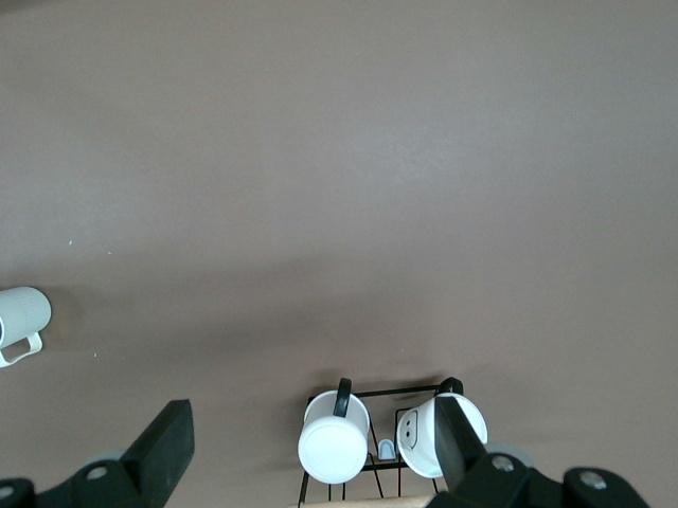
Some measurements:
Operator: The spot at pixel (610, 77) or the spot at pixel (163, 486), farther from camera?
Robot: The spot at pixel (610, 77)
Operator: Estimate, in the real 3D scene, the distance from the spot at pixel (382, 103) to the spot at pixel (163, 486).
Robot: 22 inches
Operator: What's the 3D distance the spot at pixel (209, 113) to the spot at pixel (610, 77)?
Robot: 23 inches
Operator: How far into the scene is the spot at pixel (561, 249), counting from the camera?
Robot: 24 inches
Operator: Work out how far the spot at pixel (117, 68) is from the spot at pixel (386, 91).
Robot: 15 inches
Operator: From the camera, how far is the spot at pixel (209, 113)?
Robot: 24 inches
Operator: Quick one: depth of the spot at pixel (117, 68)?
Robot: 23 inches
